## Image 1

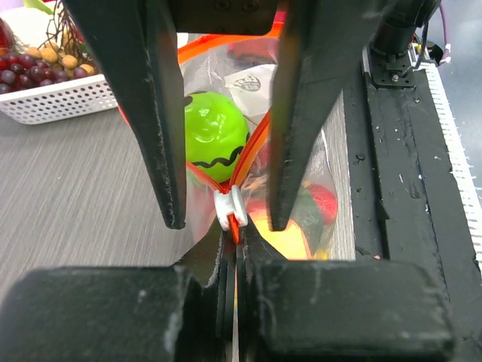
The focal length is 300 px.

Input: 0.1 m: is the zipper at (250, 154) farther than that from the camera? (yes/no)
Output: yes
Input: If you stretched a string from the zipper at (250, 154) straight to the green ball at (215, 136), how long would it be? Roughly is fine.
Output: 0.10 m
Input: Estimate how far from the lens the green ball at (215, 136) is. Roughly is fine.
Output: 0.23 m
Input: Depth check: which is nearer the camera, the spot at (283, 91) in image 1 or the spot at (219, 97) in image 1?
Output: the spot at (283, 91) in image 1
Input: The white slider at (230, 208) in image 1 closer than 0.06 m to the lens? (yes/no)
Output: no
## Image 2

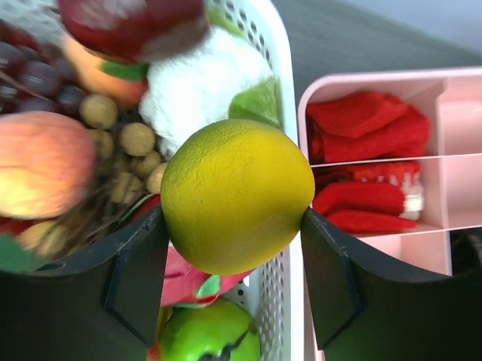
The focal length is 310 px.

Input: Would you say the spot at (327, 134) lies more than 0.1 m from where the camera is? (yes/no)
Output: yes
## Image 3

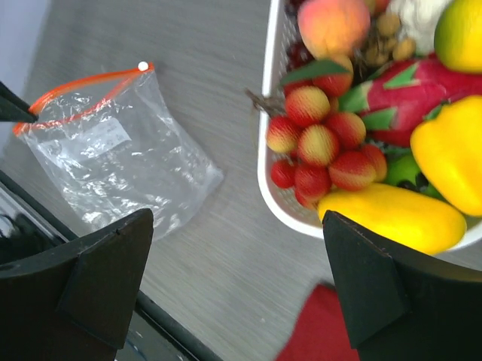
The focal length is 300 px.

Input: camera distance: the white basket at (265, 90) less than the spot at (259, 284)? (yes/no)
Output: yes
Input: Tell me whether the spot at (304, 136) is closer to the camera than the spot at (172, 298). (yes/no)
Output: yes
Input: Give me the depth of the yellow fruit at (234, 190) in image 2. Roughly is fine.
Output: 0.12 m
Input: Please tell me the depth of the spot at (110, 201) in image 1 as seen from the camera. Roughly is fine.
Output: 0.42 m
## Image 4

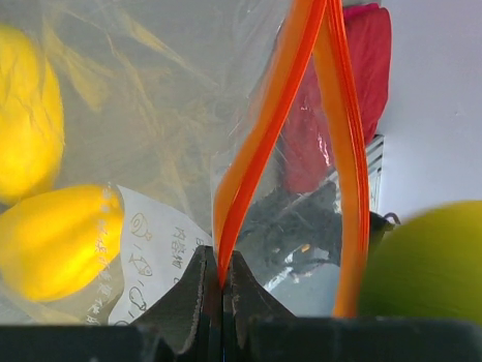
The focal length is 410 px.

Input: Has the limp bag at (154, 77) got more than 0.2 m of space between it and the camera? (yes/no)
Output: yes
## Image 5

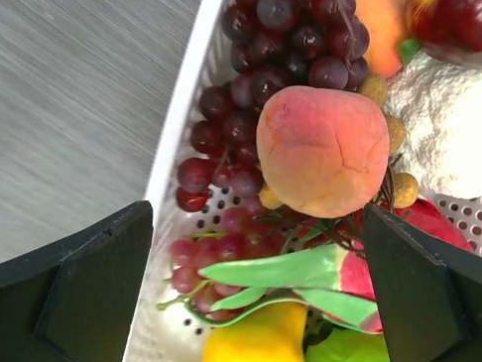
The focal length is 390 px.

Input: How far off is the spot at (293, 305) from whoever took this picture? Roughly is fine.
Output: 0.28 m
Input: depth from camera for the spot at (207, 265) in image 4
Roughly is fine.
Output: 0.12 m
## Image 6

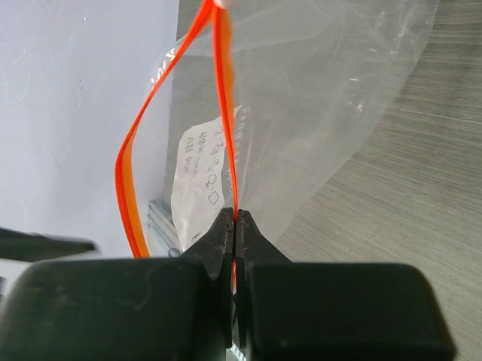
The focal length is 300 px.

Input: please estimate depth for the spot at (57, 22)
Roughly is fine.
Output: 0.54 m
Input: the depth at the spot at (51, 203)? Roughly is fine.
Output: 0.66 m
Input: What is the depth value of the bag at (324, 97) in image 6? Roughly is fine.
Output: 0.36 m
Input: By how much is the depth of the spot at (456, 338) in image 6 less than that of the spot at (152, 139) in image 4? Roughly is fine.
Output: 0.12 m
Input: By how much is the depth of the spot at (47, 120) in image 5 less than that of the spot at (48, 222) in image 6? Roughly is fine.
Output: 0.40 m
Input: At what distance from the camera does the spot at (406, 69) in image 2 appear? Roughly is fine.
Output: 0.31 m
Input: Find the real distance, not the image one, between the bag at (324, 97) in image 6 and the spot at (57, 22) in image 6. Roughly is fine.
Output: 0.52 m
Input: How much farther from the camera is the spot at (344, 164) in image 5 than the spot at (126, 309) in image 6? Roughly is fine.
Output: 0.13 m
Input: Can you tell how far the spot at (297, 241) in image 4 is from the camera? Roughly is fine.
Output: 0.63 m
